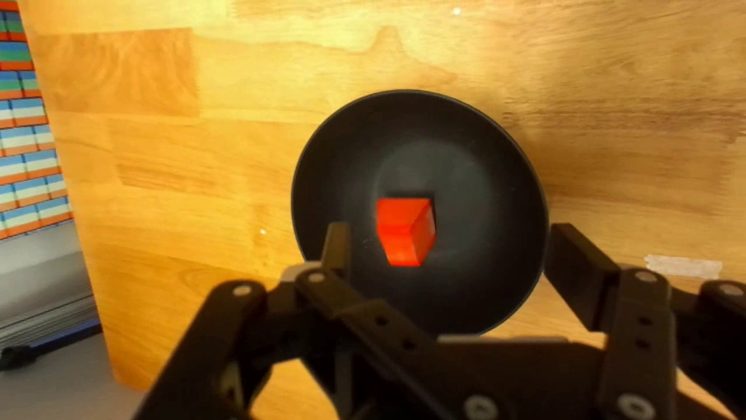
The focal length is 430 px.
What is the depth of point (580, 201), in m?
0.289
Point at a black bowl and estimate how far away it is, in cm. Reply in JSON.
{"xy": [408, 144], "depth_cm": 32.3}
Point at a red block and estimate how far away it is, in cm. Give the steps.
Location: (405, 222)
Endpoints: (405, 198), (405, 266)
Size in the image = 266 - 198 = 68 px
Physical size ~ 4.7 cm
Depth = focal length * physical size / size in the image = 430 * 4.7 / 68 = 29.7 cm
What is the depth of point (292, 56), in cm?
34.8
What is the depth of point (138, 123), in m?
0.438
